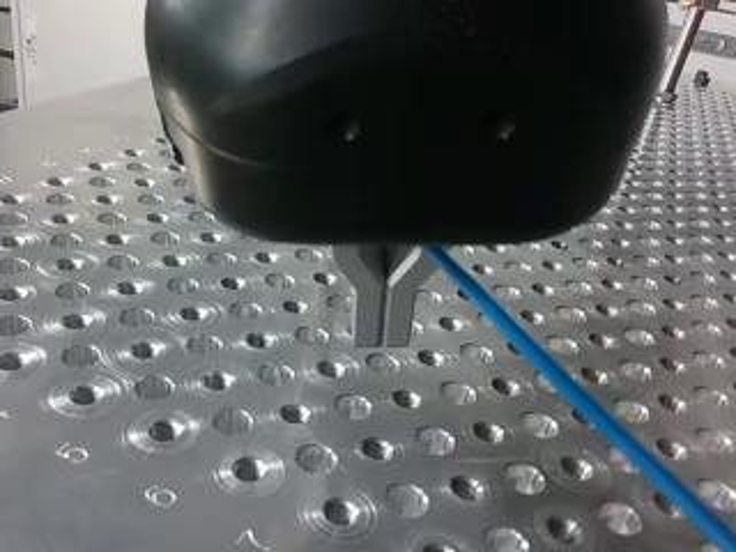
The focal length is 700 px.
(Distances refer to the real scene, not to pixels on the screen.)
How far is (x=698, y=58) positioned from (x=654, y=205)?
85.7 centimetres

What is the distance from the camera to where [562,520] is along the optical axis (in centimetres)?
14.2

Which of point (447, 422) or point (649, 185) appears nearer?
point (447, 422)

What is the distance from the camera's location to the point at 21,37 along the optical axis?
1.493 m

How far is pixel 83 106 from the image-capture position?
302mm

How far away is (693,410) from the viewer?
185 millimetres

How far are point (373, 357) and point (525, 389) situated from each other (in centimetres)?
3.9

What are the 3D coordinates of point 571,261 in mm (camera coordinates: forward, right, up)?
(252, 72, 5)

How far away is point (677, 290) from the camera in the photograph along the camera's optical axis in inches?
9.69

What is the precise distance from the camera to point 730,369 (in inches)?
8.13

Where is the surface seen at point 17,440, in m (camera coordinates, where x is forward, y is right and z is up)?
(0.132, -0.068, -0.032)

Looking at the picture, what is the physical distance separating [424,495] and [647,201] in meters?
0.230

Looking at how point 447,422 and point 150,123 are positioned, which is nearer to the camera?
point 447,422

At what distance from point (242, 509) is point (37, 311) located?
0.079m

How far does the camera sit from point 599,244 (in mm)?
272

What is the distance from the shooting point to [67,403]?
0.143 meters

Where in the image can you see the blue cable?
[580, 392]
